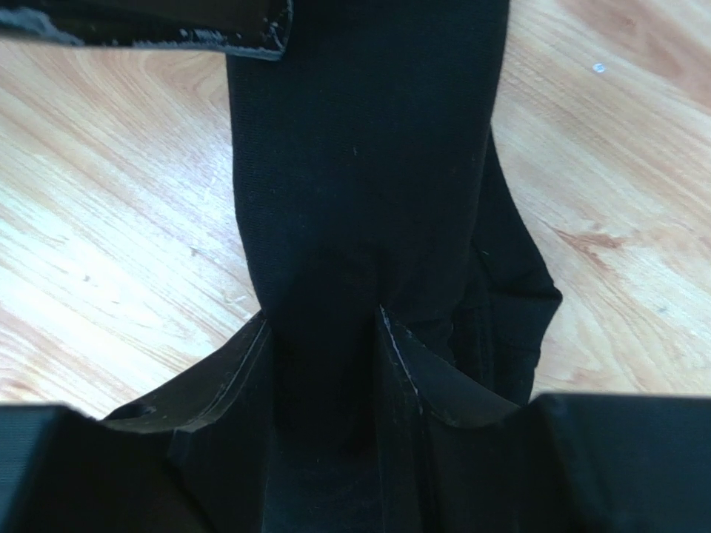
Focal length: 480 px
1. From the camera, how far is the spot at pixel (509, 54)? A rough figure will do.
16 cm.
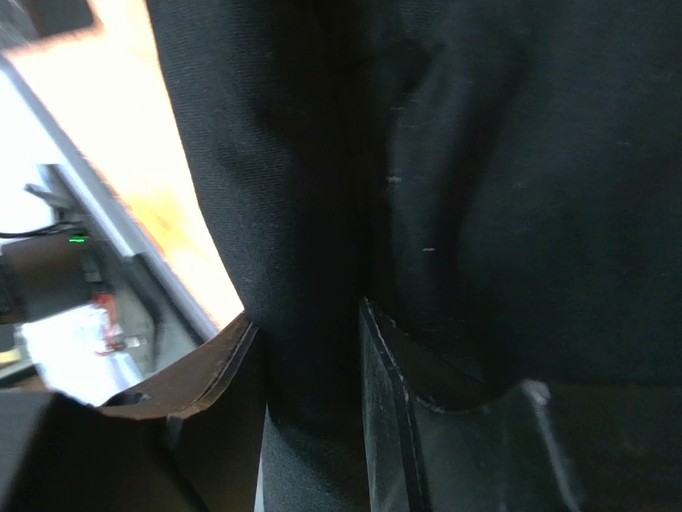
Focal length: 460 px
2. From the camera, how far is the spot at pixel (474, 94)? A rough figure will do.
10 cm.
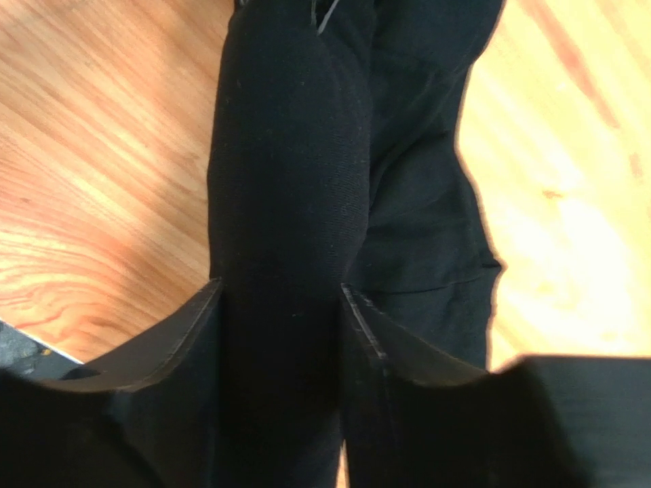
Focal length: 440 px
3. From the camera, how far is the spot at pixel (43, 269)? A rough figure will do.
15 cm.
